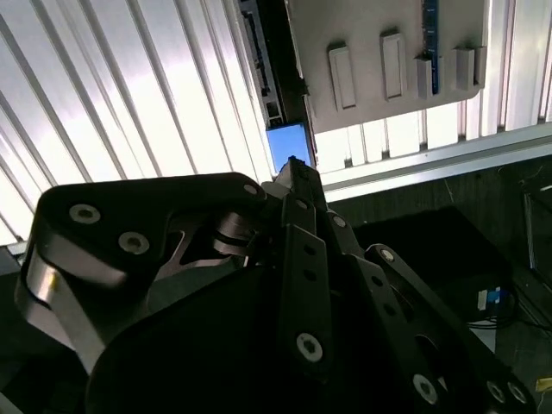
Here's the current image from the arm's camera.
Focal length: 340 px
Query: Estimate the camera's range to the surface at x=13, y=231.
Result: 0.398 m.
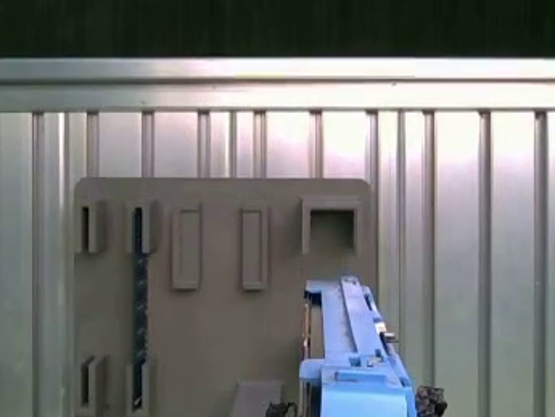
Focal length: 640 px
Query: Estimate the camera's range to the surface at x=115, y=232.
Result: 0.447 m.
